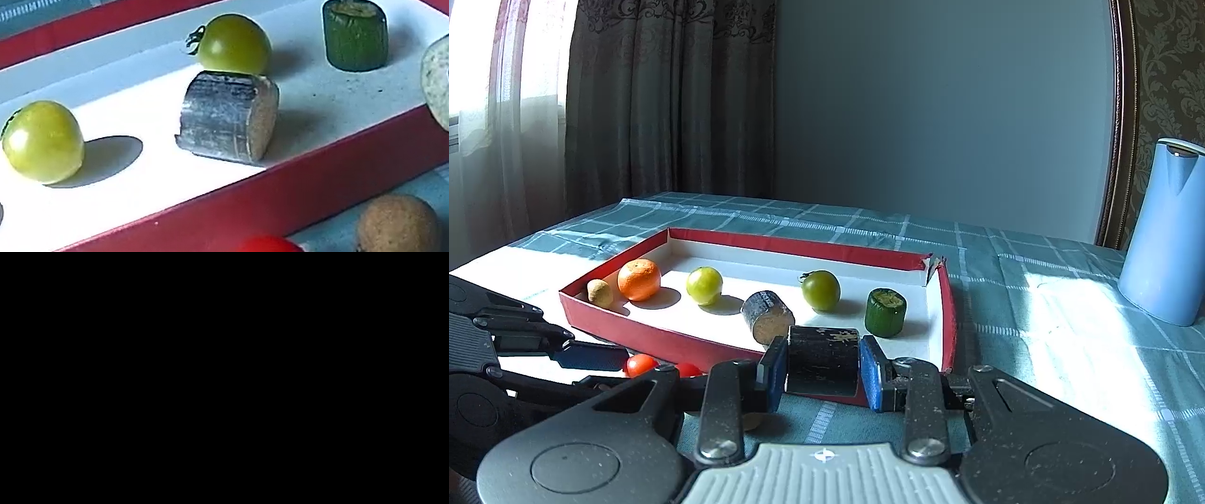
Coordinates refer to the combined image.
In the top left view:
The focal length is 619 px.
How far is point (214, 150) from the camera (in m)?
0.242
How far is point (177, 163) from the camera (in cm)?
25.7
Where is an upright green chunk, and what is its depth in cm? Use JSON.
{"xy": [354, 33], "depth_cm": 28.0}
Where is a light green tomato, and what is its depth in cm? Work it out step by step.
Pixel: (42, 142)
Opposite edges: (30, 103), (55, 184)
Size in pixels = sqrt((55 - 30)^2 + (184 - 103)^2) = 85 px
Actual size: about 3.5 cm
Distance = focal length * actual size / size in pixels = 619 * 3.5 / 85 = 25.5 cm
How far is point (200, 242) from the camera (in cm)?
19.0
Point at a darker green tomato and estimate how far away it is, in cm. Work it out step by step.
Pixel: (234, 43)
Opposite edges: (198, 40), (270, 47)
Size in pixels = sqrt((270 - 198)^2 + (47 - 40)^2) = 72 px
Actual size: about 3.5 cm
Distance = focal length * actual size / size in pixels = 619 * 3.5 / 72 = 30.1 cm
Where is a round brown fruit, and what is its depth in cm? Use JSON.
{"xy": [399, 233], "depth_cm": 17.6}
